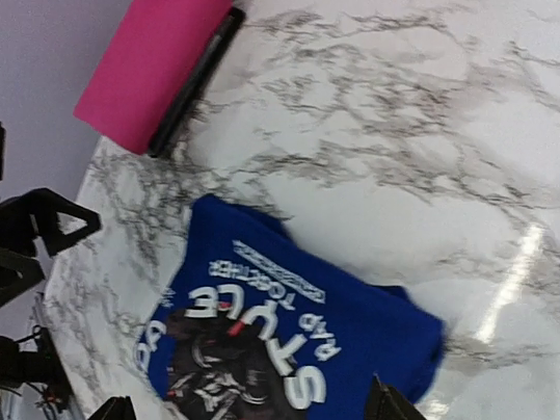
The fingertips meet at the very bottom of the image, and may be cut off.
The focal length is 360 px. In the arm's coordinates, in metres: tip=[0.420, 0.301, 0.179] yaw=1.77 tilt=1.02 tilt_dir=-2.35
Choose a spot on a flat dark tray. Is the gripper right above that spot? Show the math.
Flat dark tray: pixel (196, 81)
Spot straight below the gripper: (397, 373)
Error right in the picture ~ -0.205 m
Error up in the picture ~ 0.351 m
Picture right, in the arm's axes = (cos(yaw), sin(yaw)) = (cos(1.77), sin(1.77)) = (-0.198, 0.980)
Picture up, in the arm's axes = (-sin(yaw), cos(yaw)) = (-0.980, -0.198)
Move = error right * picture right + error up * picture up = -0.205 * (-0.198, 0.980) + 0.351 * (-0.980, -0.198) = (-0.303, -0.270) m
New position = tip + move = (0.420, 0.301) + (-0.303, -0.270) = (0.117, 0.031) m
Distance to move = sqrt((-0.303)**2 + (-0.270)**2) = 0.406 m
Lined up (within 0.02 m)? 0.406 >= 0.02, so no
